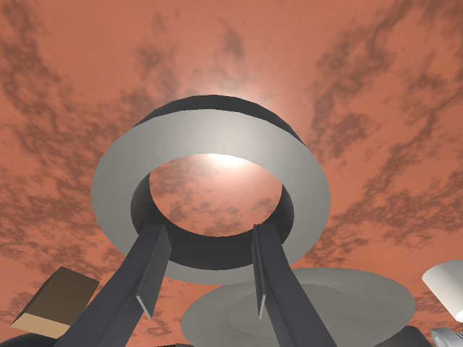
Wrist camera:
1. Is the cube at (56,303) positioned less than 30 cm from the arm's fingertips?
yep
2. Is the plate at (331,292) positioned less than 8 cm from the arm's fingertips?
nope
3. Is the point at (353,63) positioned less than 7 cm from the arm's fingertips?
nope
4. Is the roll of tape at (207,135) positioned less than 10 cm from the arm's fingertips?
yep
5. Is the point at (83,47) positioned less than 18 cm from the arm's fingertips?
yep
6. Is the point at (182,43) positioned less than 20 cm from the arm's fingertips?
yep
